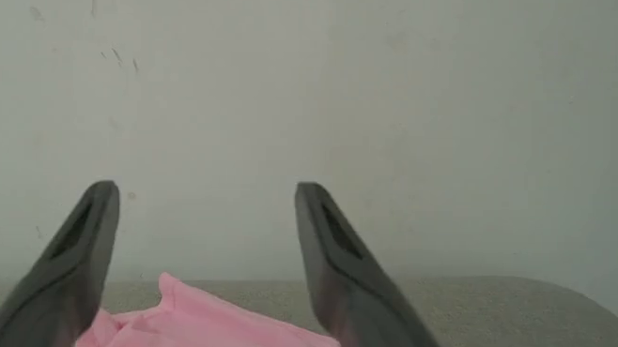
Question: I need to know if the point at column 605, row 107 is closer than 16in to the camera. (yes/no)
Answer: No.

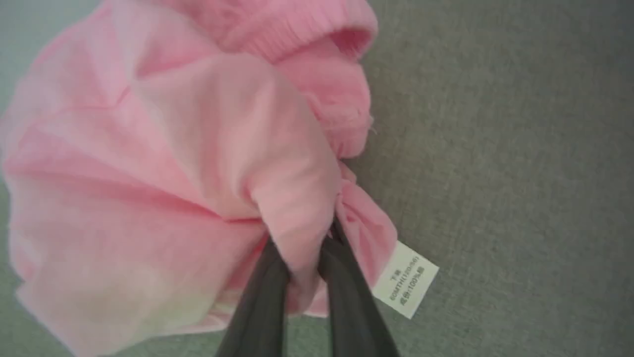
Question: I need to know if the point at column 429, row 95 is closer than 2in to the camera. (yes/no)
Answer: No.

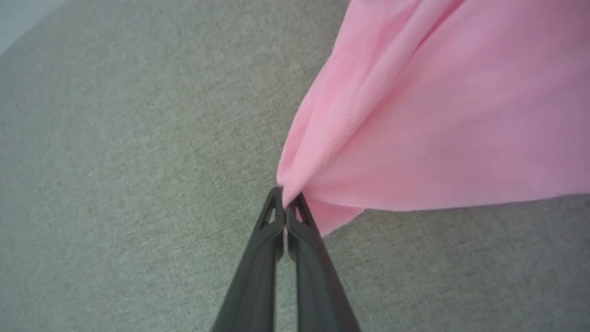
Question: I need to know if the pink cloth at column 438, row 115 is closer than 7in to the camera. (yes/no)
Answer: Yes.

